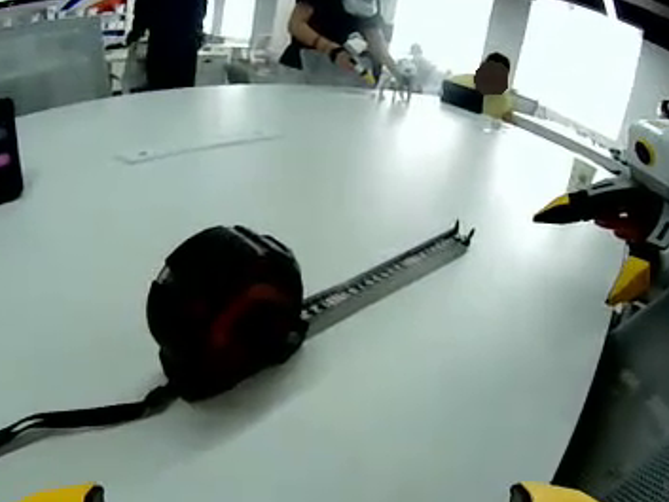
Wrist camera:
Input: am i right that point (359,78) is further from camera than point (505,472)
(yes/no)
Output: yes
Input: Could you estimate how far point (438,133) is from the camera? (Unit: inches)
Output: 42.0
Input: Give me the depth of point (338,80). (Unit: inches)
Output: 64.1
